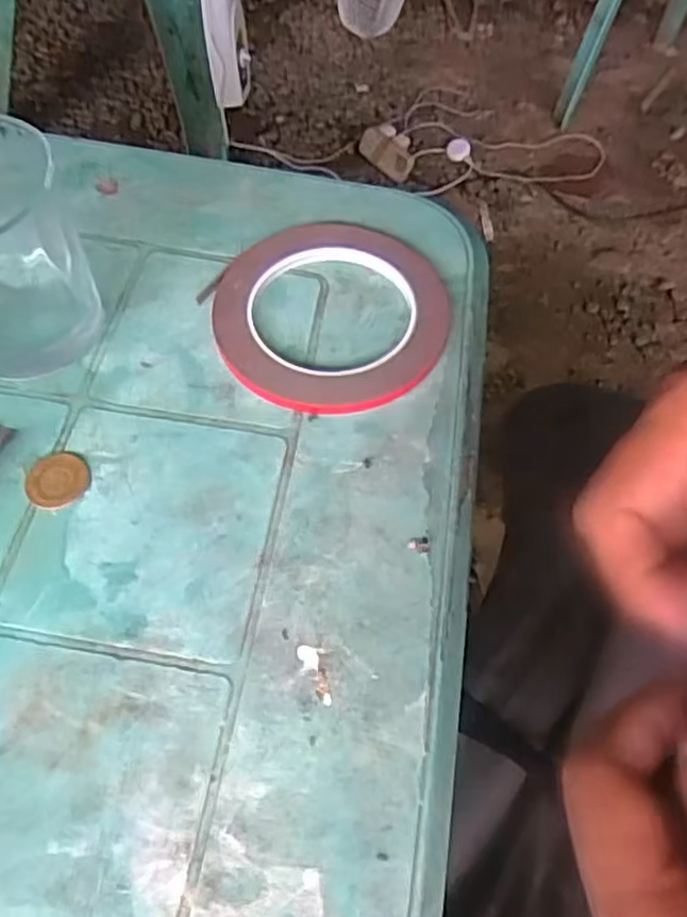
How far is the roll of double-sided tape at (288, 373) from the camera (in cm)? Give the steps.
Opposite edges: (210, 319), (452, 319)
Physical span ≈ 11.8 cm
Apparent span = 452 − 210 = 242 px
Focal length ≈ 750 px
Distance = focal length × physical span ÷ apparent span = 750 × 11.8 ÷ 242 = 36.6 cm
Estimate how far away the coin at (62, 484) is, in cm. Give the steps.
Opposite edges: (24, 482), (91, 481)
Physical span ≈ 2.9 cm
Apparent span = √((91 − 24)² + (482 − 481)²) = 67 px
Distance = focal length × physical span ÷ apparent span = 750 × 2.9 ÷ 67 = 32.5 cm
